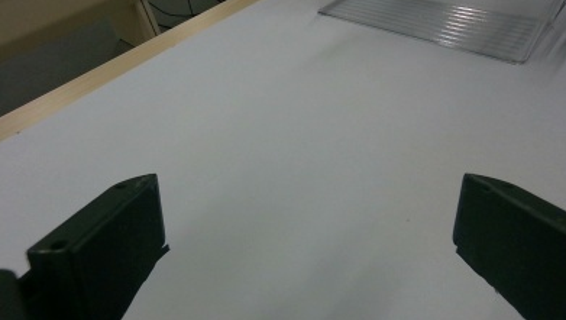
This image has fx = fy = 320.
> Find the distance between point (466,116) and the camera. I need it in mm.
The camera is 270 mm from point (466,116).
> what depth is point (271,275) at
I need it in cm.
19.1 cm.
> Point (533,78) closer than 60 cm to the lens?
Yes.
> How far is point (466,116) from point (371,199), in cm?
approx 12.5 cm
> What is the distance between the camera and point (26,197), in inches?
Depth: 10.0 in.
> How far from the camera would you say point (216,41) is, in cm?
41.0 cm or so.
